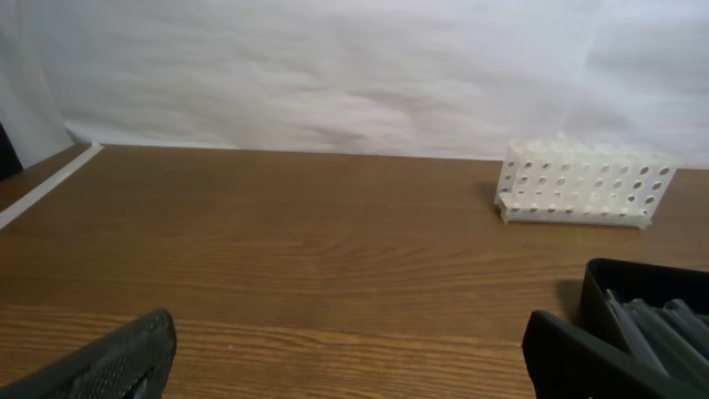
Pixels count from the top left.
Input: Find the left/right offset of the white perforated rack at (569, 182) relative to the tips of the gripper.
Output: Measured sideways from the fingers, the position of the white perforated rack at (569, 182) is 10.2 inches right.
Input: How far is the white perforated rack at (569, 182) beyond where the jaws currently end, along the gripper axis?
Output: Along the gripper's pointing direction, the white perforated rack at (569, 182) lies ahead of the fingertips by 13.1 inches.
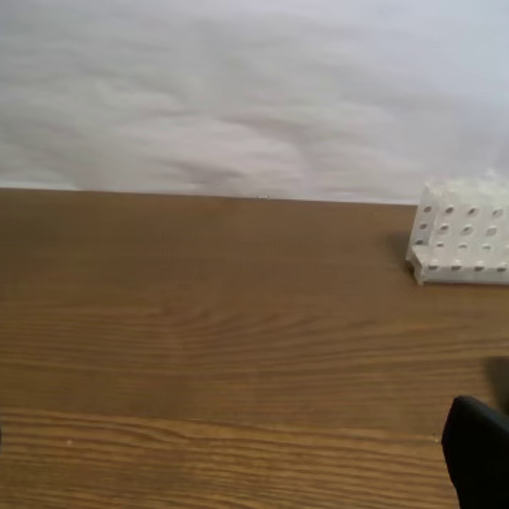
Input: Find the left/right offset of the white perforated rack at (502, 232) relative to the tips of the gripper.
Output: Measured sideways from the fingers, the position of the white perforated rack at (502, 232) is 10.3 inches right.
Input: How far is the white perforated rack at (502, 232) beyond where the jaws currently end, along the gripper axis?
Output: Along the gripper's pointing direction, the white perforated rack at (502, 232) lies ahead of the fingertips by 13.1 inches.
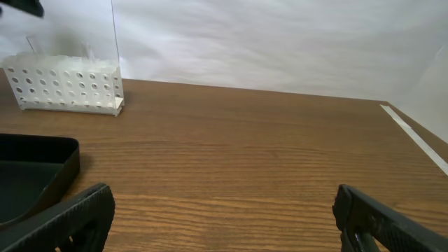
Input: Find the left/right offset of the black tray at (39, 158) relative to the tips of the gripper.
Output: Measured sideways from the fingers, the position of the black tray at (39, 158) is 10.7 inches left.
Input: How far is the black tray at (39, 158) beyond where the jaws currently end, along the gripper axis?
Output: Along the gripper's pointing direction, the black tray at (39, 158) lies ahead of the fingertips by 6.2 inches.
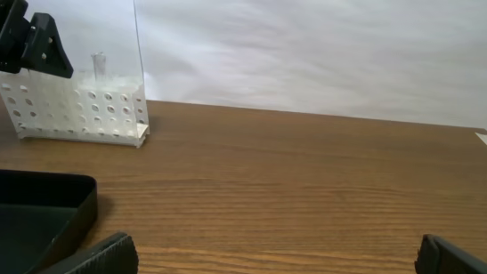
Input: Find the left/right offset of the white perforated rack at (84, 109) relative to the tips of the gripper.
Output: Measured sideways from the fingers, the position of the white perforated rack at (84, 109) is 11.7 inches left.
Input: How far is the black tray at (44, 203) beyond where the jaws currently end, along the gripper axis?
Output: Along the gripper's pointing direction, the black tray at (44, 203) lies ahead of the fingertips by 6.2 inches.
